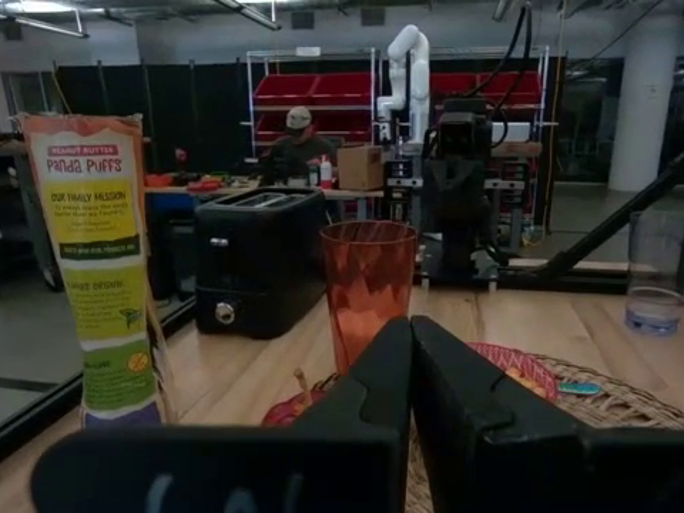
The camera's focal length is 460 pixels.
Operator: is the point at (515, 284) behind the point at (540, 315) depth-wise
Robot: Yes.
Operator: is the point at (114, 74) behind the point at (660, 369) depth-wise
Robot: Yes.
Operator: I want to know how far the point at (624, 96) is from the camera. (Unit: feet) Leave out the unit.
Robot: 14.9
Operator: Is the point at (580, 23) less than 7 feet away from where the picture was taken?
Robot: No.
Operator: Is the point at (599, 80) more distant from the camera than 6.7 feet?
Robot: Yes.
